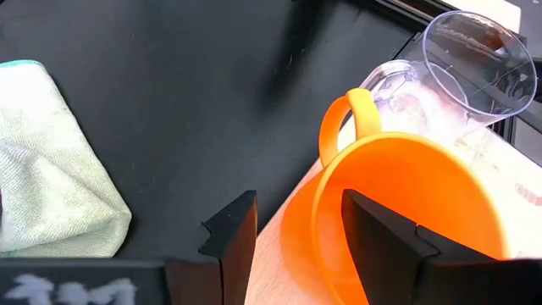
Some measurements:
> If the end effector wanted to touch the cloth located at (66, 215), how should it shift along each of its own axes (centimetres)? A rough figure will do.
left: 20 centimetres, down: 9 centimetres, forward: 12 centimetres
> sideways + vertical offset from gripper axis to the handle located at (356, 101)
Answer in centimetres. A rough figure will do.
right: 3 centimetres, up: 3 centimetres
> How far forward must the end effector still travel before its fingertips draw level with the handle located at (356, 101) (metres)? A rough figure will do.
0.04 metres
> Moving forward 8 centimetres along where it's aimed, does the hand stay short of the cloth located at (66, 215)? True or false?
true
